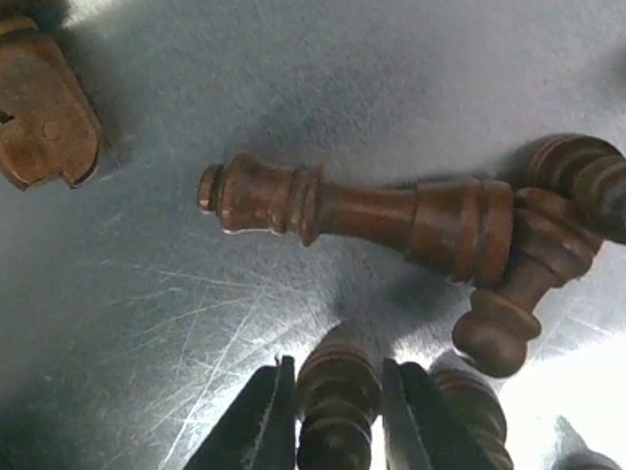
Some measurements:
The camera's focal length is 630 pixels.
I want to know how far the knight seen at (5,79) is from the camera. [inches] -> I'd say 3.7 inches.
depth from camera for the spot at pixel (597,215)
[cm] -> 8.7 centimeters or so.
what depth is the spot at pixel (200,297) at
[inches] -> The spot at pixel (200,297) sits about 4.5 inches away.
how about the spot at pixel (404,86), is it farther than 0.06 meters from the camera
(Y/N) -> Y.
